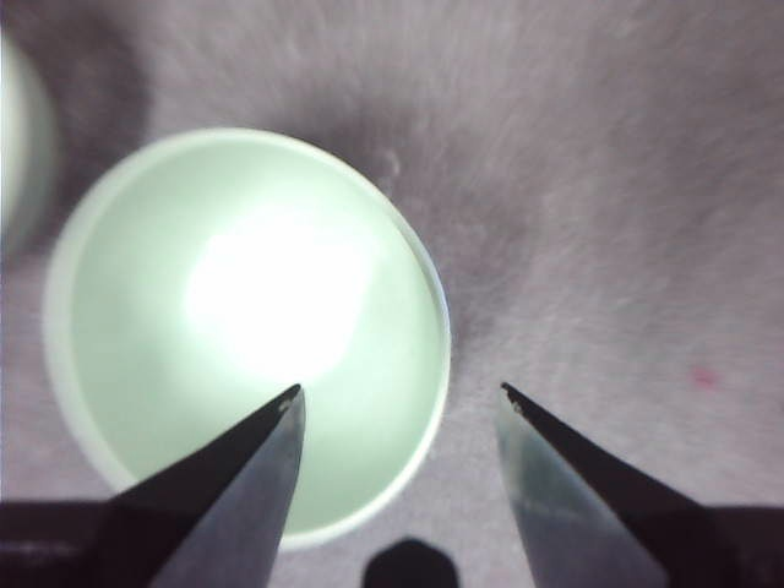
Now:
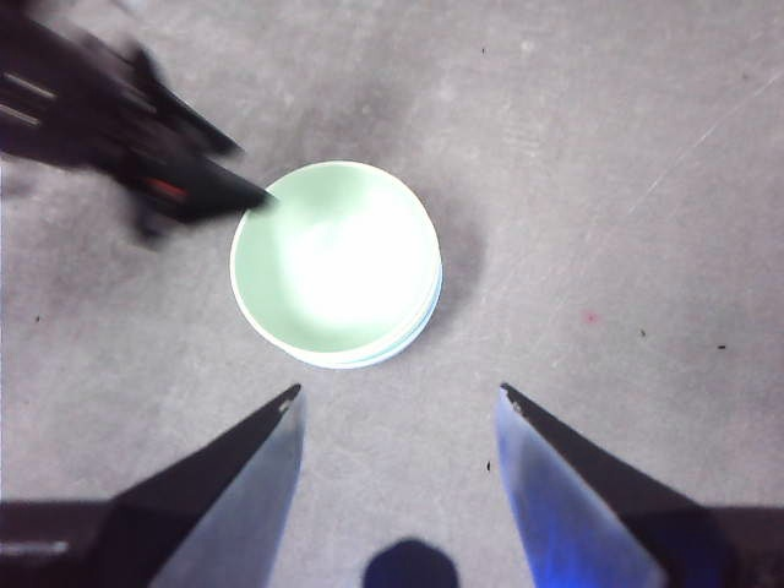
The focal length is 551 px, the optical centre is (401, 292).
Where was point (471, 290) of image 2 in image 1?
[495, 323]
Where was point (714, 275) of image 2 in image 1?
out of view
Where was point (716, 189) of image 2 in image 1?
out of view
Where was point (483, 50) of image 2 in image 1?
out of view
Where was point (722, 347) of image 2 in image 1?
out of view
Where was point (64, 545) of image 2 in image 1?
on the gripper
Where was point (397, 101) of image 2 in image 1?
out of view
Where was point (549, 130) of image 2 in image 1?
out of view
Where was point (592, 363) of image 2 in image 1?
[700, 459]
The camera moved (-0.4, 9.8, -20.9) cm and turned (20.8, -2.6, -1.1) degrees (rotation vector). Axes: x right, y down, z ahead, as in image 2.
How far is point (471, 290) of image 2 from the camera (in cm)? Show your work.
Same point in image 1: (495, 323)
Lens distortion: small
With the camera's turn undone = (495, 323) rotated by (-20.8, 2.6, 1.1) degrees = (529, 541)
Parallax in y = 541 - 290 = 251 px
Pixels from centre = 541 - 292 = 249 px
Depth = (focal length * move down - pixels from centre * move ahead) / parallax = (551 * 9.8 - 249 * (-20.9)) / 251 = (5399.8 - (-5204.1)) / 251 = 10603.9 / 251 = 42.2 cm
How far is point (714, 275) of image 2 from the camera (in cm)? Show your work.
Same point in image 1: out of view, so can't triangulate
Estimated depth: about 40.5 cm
